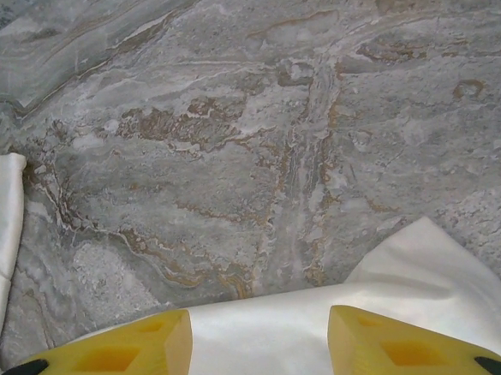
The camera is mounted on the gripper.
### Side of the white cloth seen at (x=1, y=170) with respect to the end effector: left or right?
Left

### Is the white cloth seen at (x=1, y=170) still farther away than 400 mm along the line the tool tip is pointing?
Nope

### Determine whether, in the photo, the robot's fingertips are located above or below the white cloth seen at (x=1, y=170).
Below

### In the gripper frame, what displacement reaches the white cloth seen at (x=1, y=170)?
263 mm left; 49 mm down; 251 mm forward

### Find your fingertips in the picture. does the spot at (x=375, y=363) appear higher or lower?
Lower

